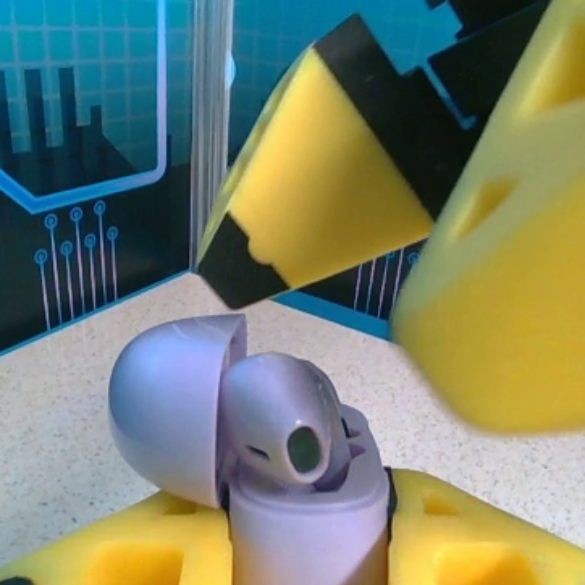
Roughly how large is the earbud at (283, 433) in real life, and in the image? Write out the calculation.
Actual size ≈ 1.5 cm
Edges: (281, 483), (288, 356)
Size in the image = √((288 - 281)² + (483 - 356)²) = 127 px
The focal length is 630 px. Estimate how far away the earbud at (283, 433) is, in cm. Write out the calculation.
Distance = focal length · actual size / size in the image = 630 · 1.5 / 127 = 7.4 cm
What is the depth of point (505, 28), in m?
0.133
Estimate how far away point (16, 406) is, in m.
0.609
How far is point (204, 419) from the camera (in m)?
0.070
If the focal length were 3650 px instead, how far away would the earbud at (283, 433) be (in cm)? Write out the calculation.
Distance = focal length · actual size / size in the image = 3650 · 1.5 / 127 = 43.1 cm
